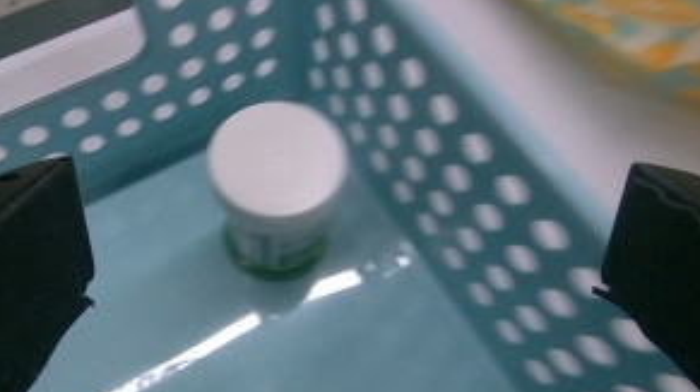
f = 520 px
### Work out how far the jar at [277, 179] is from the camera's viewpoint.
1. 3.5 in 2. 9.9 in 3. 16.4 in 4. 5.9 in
4. 5.9 in

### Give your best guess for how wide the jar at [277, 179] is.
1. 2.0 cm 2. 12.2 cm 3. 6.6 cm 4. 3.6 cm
4. 3.6 cm

